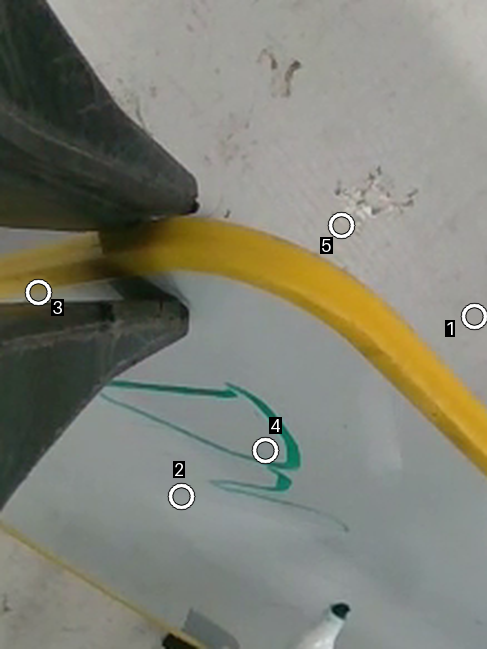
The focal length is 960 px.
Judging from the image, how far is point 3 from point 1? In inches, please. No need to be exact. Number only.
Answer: 13
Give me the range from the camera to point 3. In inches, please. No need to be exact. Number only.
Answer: 6
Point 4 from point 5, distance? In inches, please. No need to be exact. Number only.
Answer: 9
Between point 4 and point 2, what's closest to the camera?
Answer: point 4
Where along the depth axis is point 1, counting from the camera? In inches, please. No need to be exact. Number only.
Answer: 18
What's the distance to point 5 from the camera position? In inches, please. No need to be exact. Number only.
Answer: 16
